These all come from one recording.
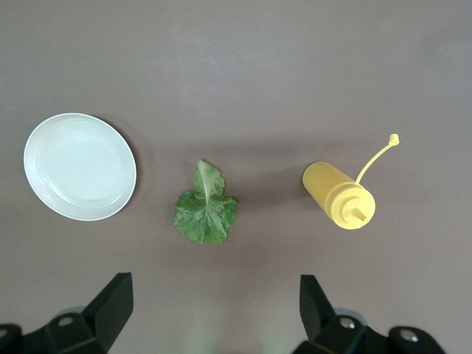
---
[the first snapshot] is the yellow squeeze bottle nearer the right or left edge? Right
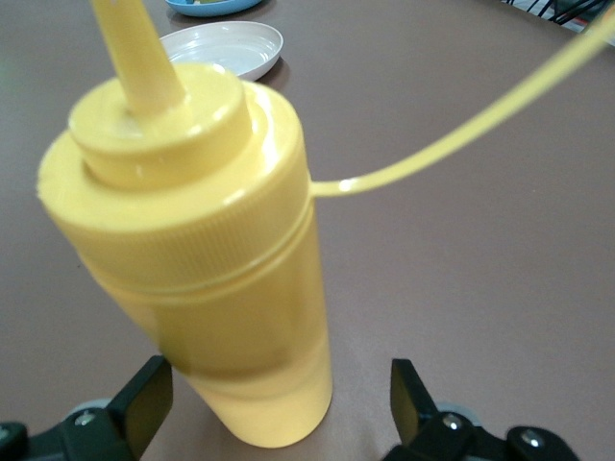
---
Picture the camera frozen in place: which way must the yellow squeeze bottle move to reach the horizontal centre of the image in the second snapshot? Right
